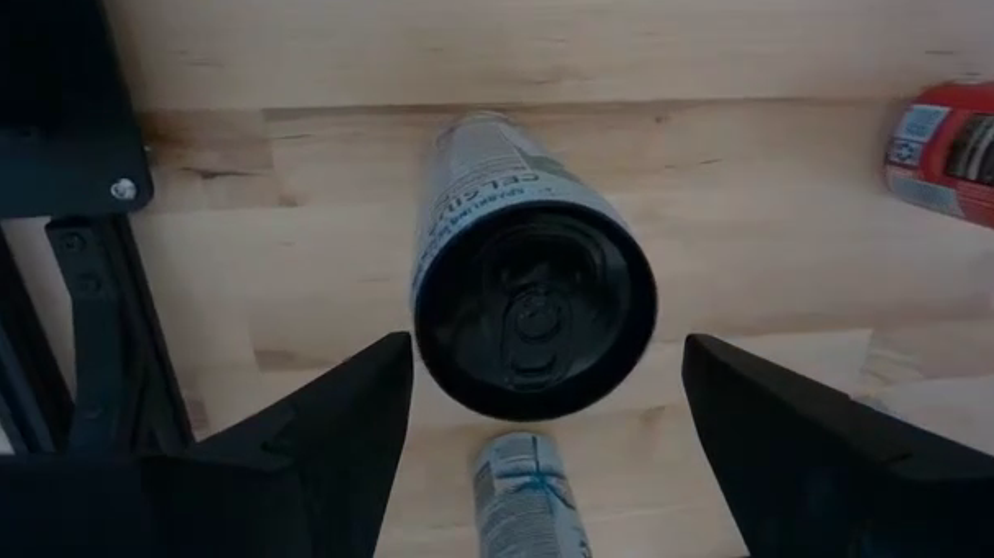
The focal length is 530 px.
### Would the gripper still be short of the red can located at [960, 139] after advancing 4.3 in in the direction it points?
Yes.

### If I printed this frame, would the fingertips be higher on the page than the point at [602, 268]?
No.

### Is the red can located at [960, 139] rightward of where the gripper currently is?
Yes.

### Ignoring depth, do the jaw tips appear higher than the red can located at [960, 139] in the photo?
No.

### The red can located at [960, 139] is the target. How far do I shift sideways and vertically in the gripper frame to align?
Right 7.6 in, up 1.2 in.

